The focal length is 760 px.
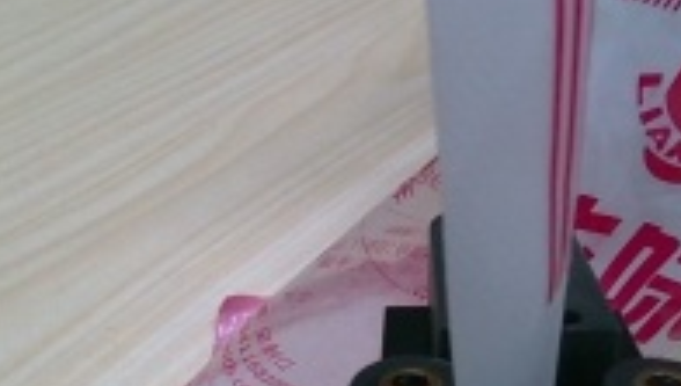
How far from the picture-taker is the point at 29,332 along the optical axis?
225 mm

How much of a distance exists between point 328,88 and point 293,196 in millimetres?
67

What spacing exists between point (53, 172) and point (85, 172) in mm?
10

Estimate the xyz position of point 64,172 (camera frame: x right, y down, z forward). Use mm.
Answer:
(-93, -6, 276)

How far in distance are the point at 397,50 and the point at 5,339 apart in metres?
0.198

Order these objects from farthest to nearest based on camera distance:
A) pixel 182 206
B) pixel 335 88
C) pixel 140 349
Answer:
pixel 335 88 > pixel 182 206 > pixel 140 349

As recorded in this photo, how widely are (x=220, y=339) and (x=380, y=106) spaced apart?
5.10 inches

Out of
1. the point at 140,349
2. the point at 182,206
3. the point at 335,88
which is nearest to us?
the point at 140,349

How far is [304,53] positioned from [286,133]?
5.6 cm

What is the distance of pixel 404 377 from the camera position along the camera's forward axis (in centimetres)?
8.0

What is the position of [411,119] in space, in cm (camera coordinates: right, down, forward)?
(2.9, -2.8, 30.4)

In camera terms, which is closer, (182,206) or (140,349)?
(140,349)

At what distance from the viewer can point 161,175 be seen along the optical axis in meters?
0.276

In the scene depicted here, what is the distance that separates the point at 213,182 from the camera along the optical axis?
27.3 cm

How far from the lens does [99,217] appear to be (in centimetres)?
26.0

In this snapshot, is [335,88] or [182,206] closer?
[182,206]

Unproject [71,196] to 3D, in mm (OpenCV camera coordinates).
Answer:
(-88, 2, 267)

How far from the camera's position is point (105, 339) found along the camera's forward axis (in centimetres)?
22.3

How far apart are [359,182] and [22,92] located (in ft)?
0.445

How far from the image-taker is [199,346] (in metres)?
0.221

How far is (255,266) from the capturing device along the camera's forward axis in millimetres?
244

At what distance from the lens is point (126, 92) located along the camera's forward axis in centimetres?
31.2
